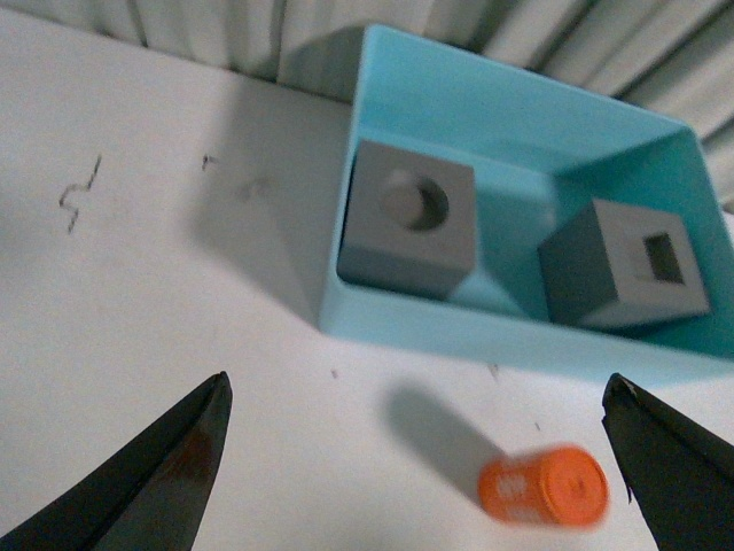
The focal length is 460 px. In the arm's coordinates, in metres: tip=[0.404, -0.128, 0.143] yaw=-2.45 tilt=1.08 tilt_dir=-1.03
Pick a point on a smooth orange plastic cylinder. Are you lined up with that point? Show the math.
Smooth orange plastic cylinder: at (548, 487)
Going straight down, the gripper lands at: (276, 490)
Error right in the picture ≈ 0.139 m
Error up in the picture ≈ -0.002 m
Picture right, in the arm's axes = (cos(yaw), sin(yaw)) = (cos(-2.45), sin(-2.45)) = (-0.770, -0.638)
Picture up, in the arm's axes = (-sin(yaw), cos(yaw)) = (0.638, -0.770)
Move = error right × picture right + error up × picture up = 0.139 × (-0.770, -0.638) + (-0.002) × (0.638, -0.770) = (-0.108, -0.087) m
New position = tip + move = (0.404, -0.128) + (-0.108, -0.087) = (0.296, -0.215) m
Distance to move = √((-0.108)² + (-0.087)²) = 0.139 m
Lined up (within 0.02 m)? 0.139 ≥ 0.02, so no
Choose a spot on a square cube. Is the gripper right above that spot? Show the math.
Square cube: at (408, 238)
Going straight down, the gripper lands at: (276, 490)
Error right in the picture ≈ 0.058 m
Error up in the picture ≈ 0.142 m
Picture right, in the arm's axes = (cos(yaw), sin(yaw)) = (cos(-2.45), sin(-2.45)) = (-0.770, -0.638)
Picture up, in the arm's axes = (-sin(yaw), cos(yaw)) = (0.638, -0.770)
Move = error right × picture right + error up × picture up = 0.058 × (-0.770, -0.638) + 0.142 × (0.638, -0.770) = (0.046, -0.146) m
New position = tip + move = (0.404, -0.128) + (0.046, -0.146) = (0.450, -0.274) m
Distance to move = √(0.046² + (-0.146)²) = 0.153 m
Lined up (within 0.02 m)? 0.153 ≥ 0.02, so no
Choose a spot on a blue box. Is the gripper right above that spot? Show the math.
Blue box: at (548, 146)
Going straight down, the gripper lands at: (276, 490)
Error right in the picture ≈ 0.220 m
Error up in the picture ≈ 0.307 m
Picture right, in the arm's axes = (cos(yaw), sin(yaw)) = (cos(-2.45), sin(-2.45)) = (-0.770, -0.638)
Picture up, in the arm's axes = (-sin(yaw), cos(yaw)) = (0.638, -0.770)
Move = error right × picture right + error up × picture up = 0.220 × (-0.770, -0.638) + 0.307 × (0.638, -0.770) = (0.026, -0.377) m
New position = tip + move = (0.404, -0.128) + (0.026, -0.377) = (0.430, -0.505) m
Distance to move = √(0.026² + (-0.377)²) = 0.378 m
Lined up (within 0.02 m)? 0.378 ≥ 0.02, so no
